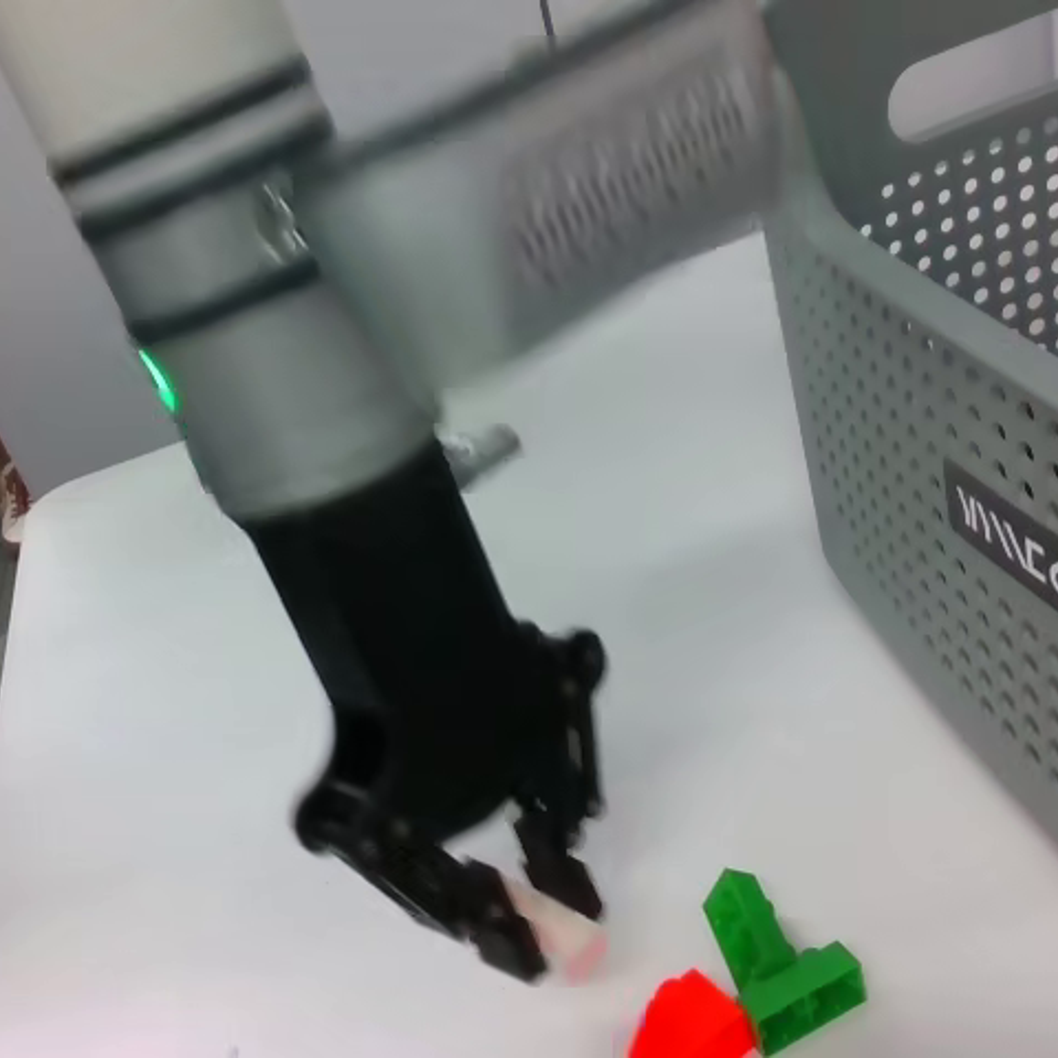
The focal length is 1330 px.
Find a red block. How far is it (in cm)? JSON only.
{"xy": [691, 1023], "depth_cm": 33.8}
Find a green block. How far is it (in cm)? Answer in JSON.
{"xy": [770, 957], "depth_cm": 35.0}
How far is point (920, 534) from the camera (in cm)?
37.0
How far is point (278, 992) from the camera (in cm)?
40.5
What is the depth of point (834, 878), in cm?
37.9
